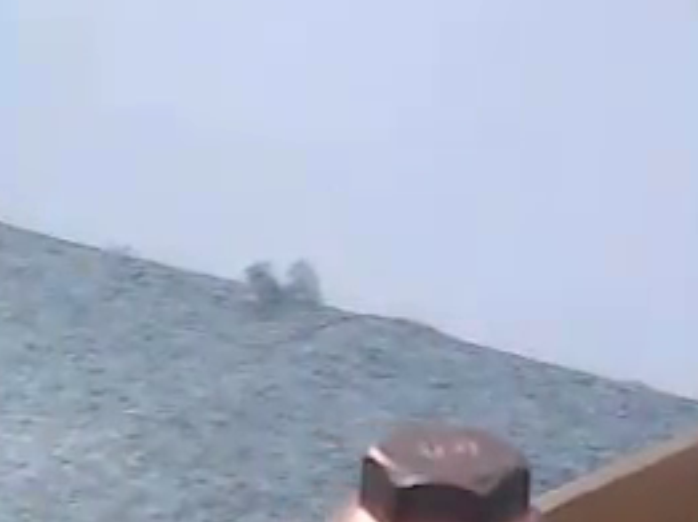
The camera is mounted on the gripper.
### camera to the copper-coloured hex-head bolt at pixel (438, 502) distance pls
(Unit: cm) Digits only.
10.5

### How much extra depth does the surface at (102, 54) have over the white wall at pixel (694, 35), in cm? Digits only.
16.1

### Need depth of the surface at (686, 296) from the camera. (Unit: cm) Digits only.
44.0

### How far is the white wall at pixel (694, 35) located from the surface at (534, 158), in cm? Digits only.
7.7

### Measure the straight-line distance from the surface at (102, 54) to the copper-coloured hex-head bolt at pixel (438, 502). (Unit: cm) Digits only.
50.9

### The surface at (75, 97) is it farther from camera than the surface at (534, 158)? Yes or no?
Yes.

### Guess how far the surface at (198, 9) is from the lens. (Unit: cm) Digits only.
55.0

